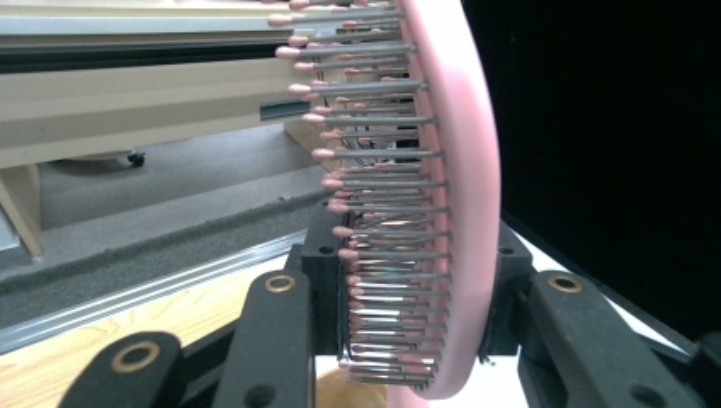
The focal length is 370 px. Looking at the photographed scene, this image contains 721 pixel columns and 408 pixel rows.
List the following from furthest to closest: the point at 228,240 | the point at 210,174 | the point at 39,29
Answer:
the point at 210,174 > the point at 228,240 > the point at 39,29

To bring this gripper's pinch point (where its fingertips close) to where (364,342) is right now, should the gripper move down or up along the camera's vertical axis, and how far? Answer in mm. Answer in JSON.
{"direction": "down", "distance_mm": 27}

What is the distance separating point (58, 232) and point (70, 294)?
1.066ft

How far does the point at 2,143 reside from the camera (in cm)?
101.5

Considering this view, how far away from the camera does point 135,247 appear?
1.299m

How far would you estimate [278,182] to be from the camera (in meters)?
1.706

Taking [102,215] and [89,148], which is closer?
[89,148]

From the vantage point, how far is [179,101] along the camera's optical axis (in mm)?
1223

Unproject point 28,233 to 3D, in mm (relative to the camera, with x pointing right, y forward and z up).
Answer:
(-1040, 1144, -92)

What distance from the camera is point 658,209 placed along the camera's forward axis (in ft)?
2.400

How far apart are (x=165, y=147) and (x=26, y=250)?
816 millimetres

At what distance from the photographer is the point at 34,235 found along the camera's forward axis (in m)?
1.186

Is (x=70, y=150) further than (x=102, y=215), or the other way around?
(x=102, y=215)

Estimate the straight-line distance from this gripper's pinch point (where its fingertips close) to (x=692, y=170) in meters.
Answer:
0.824

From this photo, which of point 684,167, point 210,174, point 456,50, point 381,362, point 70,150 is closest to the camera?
point 456,50

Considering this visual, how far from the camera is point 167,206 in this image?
1.487m

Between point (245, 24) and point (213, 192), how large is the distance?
0.723 metres

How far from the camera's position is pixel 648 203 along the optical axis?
2.446ft

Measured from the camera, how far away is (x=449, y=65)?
0.200 ft

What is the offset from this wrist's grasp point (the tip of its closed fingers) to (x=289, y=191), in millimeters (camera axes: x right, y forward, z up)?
(-330, 1554, 66)

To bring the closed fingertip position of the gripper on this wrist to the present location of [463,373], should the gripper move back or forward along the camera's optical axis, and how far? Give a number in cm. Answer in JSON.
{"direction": "back", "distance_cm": 3.0}

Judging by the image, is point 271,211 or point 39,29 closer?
point 39,29

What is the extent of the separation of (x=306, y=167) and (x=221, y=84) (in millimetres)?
651

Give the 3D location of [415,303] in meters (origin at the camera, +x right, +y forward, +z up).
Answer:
(0.012, 0.083, -0.022)

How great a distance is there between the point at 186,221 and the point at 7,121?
1.940 ft

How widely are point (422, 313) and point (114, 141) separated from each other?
1.378 metres

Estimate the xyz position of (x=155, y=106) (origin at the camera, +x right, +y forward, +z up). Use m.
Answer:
(-0.667, 1.191, 0.319)
